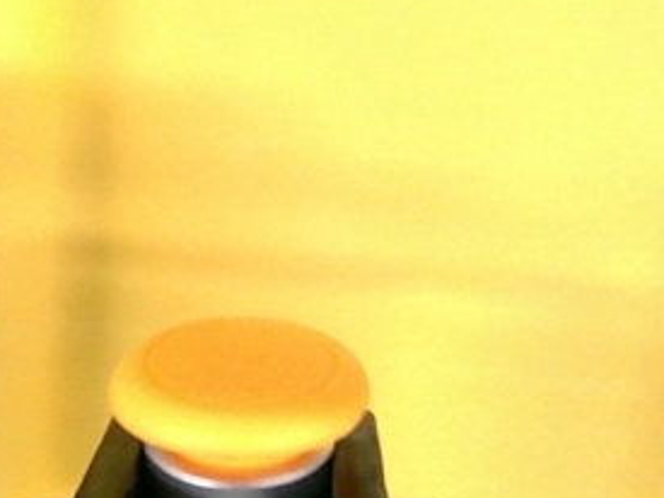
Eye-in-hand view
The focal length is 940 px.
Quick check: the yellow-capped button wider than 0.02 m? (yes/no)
yes
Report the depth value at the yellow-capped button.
around 0.135 m
